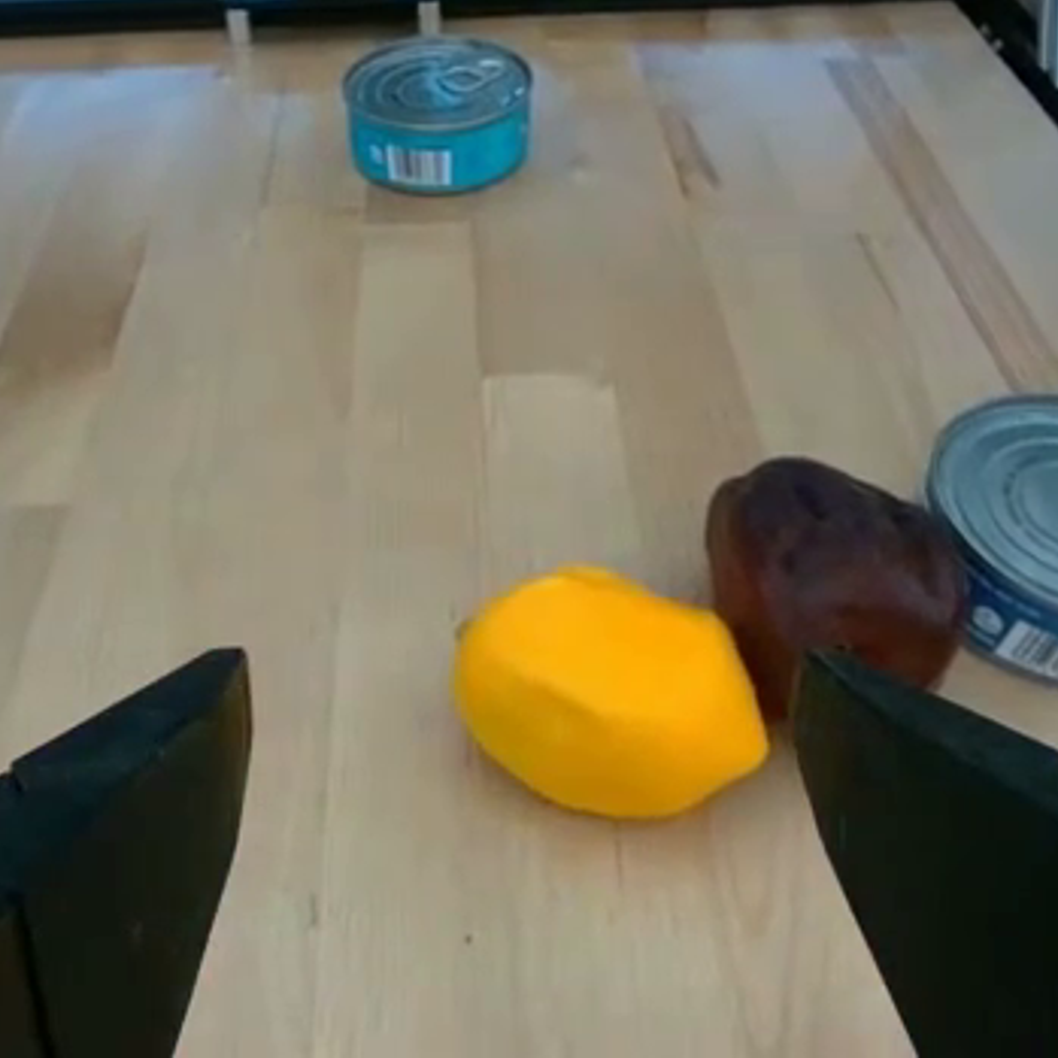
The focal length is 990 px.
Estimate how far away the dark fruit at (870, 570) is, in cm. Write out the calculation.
Actual size ~ 6.3 cm
Opposite edges: (715, 604), (958, 551)
Apparent size = sqrt((958 - 715)**2 + (604 - 551)**2) = 249 px
Distance from the camera = focal length * actual size / apparent size = 990 * 6.3 / 249 = 25.0 cm
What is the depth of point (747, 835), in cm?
25.6
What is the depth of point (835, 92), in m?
0.525
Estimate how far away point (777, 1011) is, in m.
0.229
